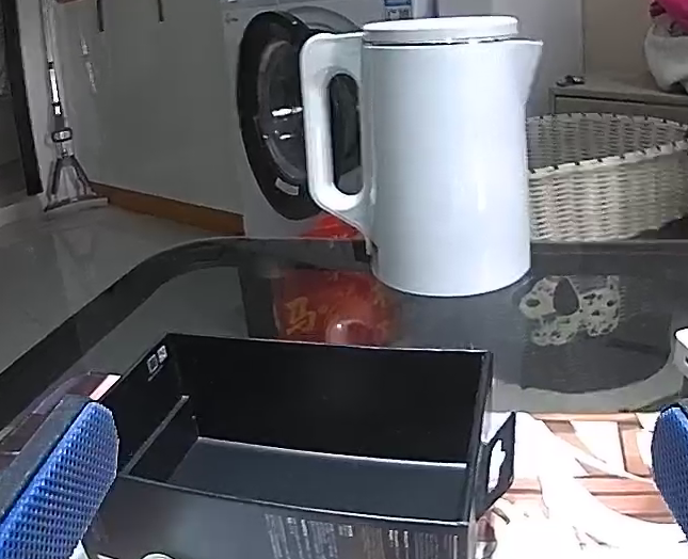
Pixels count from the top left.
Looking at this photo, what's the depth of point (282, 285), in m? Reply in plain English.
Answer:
The range from the camera to point (282, 285) is 0.605 meters.
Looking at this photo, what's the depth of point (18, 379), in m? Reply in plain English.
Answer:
The range from the camera to point (18, 379) is 0.477 meters.
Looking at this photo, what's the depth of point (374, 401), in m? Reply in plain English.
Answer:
The range from the camera to point (374, 401) is 0.330 meters.
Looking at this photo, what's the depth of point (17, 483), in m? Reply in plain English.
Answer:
The range from the camera to point (17, 483) is 0.085 meters.
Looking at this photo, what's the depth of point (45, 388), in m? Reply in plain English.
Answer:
The range from the camera to point (45, 388) is 0.485 meters.
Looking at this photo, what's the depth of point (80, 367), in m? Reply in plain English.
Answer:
The range from the camera to point (80, 367) is 0.514 meters.
